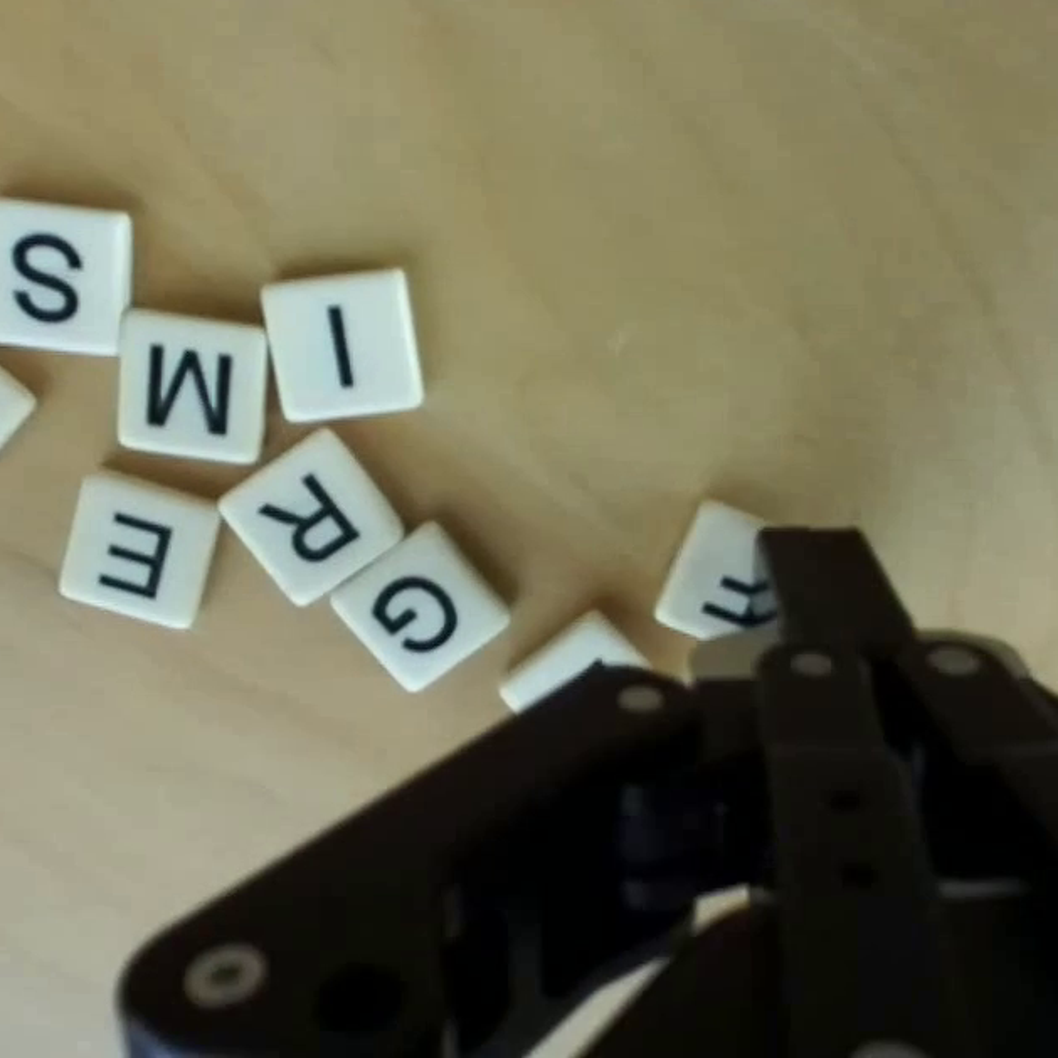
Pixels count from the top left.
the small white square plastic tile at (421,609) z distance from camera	6.9in.
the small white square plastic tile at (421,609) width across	0.8in.
